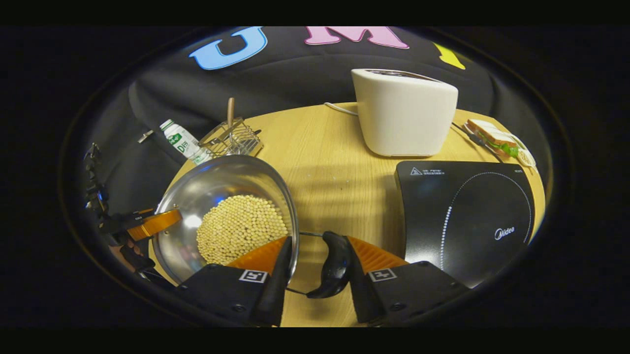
1. Which is at a greater distance from the camera, the spot at (x=390, y=128) or the spot at (x=241, y=205)?
The spot at (x=241, y=205).
2. Distance from the spot at (x=343, y=252) to the spot at (x=262, y=199) in centimeters?
14.8 cm.
3. How far does the camera sit from the spot at (x=262, y=199) in centimeters?
20.8 cm.
4. hey which is further back, the spot at (x=343, y=252) or the spot at (x=237, y=193)
The spot at (x=237, y=193).
5. camera to the spot at (x=397, y=112) distance pls
[centimeters]
13.6 cm.
6. Compute the depth of the spot at (x=196, y=205) in camera coordinates. [centimeters]
19.9 cm.
